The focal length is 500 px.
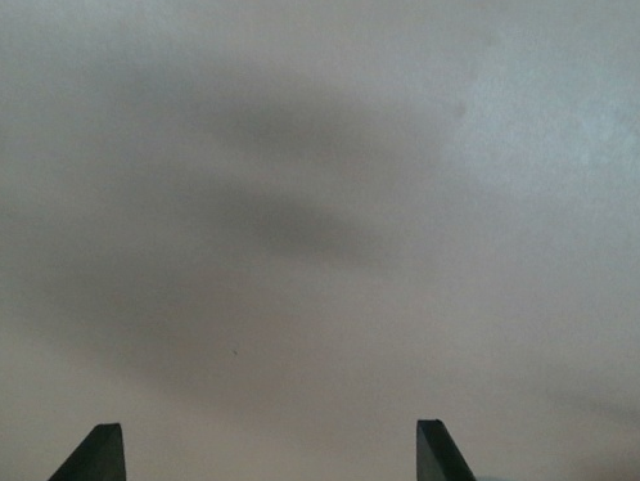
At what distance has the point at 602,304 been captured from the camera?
34.5 cm

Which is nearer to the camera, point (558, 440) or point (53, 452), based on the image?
point (558, 440)

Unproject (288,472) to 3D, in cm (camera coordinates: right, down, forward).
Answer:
(-2.8, 20.2, 42.7)

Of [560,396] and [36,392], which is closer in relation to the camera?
[560,396]

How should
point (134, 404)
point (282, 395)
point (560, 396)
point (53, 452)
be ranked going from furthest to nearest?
point (53, 452) → point (134, 404) → point (282, 395) → point (560, 396)

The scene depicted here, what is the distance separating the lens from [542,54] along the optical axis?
1.029 ft

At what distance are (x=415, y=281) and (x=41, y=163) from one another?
311 mm

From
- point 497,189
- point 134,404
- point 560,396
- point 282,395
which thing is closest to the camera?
point 497,189

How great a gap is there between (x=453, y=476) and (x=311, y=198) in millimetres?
264

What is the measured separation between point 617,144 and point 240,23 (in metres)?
0.259

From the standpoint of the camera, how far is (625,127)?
316 millimetres

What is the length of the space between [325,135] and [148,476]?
35.5 centimetres

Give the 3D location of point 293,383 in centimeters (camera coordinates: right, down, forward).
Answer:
(-2.2, 11.7, 40.4)

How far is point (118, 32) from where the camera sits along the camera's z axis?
0.357 m

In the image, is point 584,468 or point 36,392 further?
point 36,392

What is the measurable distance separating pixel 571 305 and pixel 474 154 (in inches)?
4.93

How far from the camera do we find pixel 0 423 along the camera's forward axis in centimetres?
47.4

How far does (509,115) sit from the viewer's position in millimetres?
326

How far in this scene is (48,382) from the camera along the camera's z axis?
0.451 meters

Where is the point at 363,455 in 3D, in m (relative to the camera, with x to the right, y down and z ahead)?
(0.035, 0.178, 0.409)

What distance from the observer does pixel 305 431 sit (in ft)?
1.357

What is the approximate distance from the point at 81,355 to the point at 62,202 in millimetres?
139

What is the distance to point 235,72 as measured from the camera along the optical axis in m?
0.350
